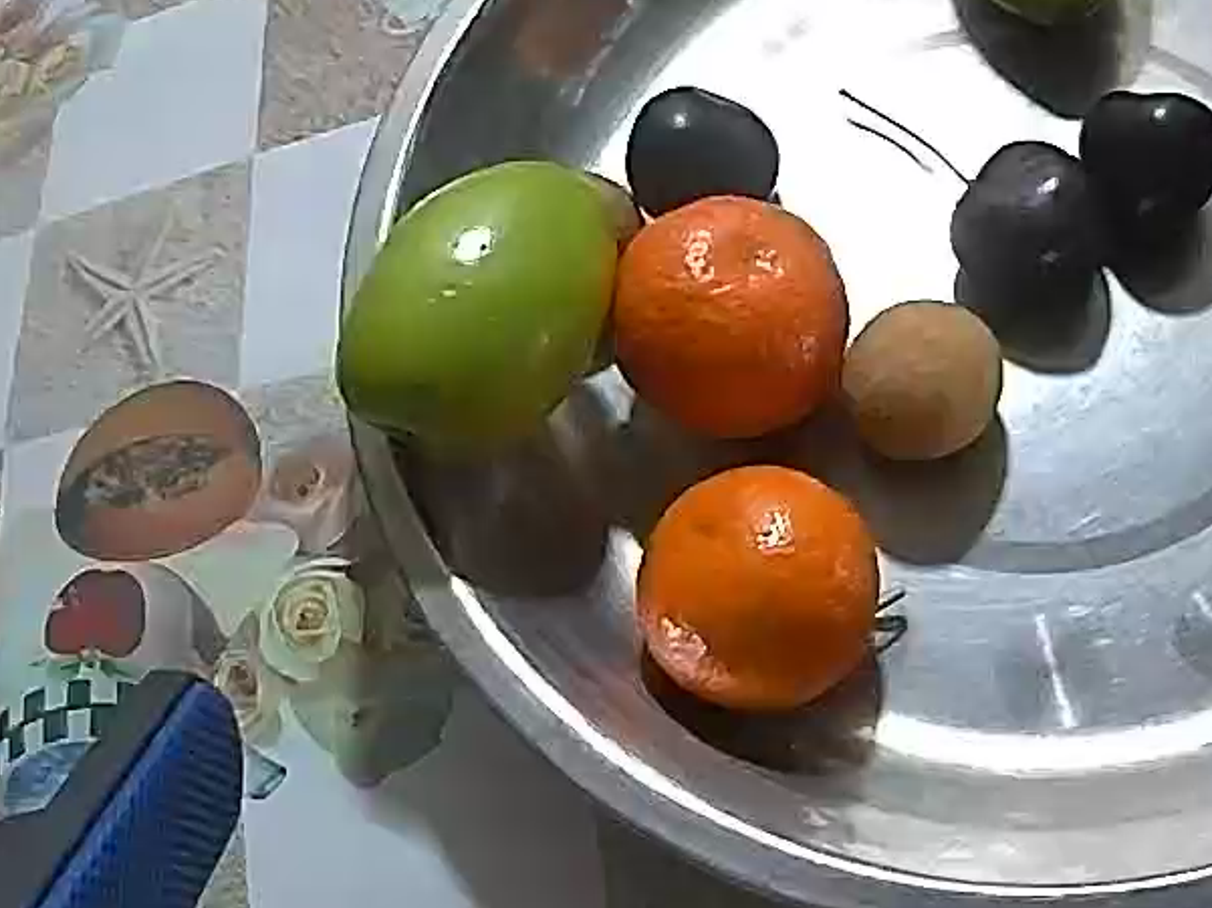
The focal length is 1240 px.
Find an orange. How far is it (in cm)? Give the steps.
Pixel: (757, 568)
Edge pixels: (758, 467), (758, 709)
Span in the image = 709 - 467 = 242 px
Real span ~ 3.6 cm
Distance = focal length * real span / span in the image = 1240 * 3.6 / 242 = 18.4 cm
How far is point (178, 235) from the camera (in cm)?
26.9
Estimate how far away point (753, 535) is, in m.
0.177
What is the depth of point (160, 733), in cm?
9.5
